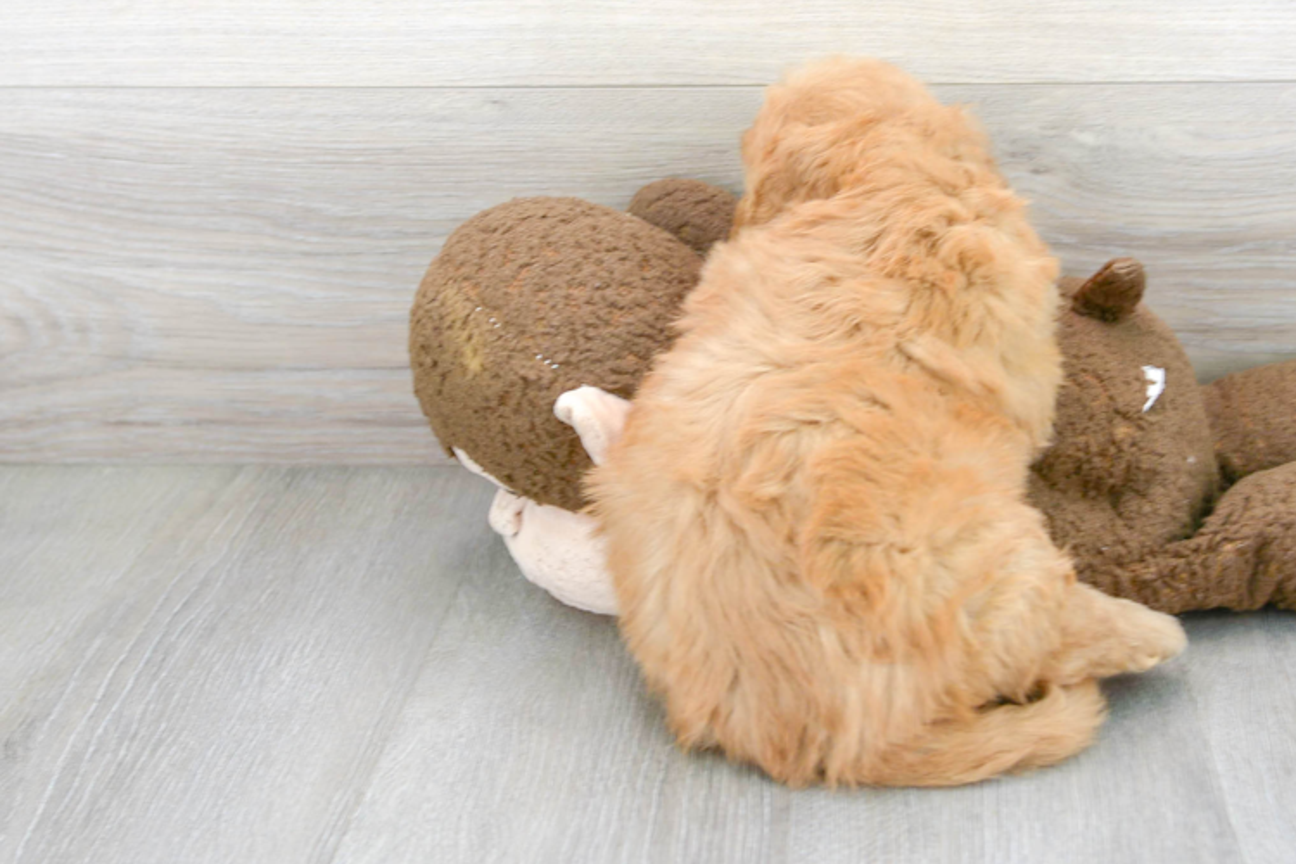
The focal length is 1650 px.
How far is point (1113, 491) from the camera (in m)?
0.735
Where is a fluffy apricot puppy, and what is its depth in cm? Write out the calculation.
Pixel: (864, 465)
Endpoints: (844, 61), (880, 781)
Size in pixels = √((880 − 844)² + (781 − 61)²) = 721 px
Real size ≈ 28.0 cm
Depth = focal length × real size / size in pixels = 1650 × 28.0 / 721 = 64.1 cm
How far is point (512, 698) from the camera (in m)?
0.711
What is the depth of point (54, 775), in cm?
68.0
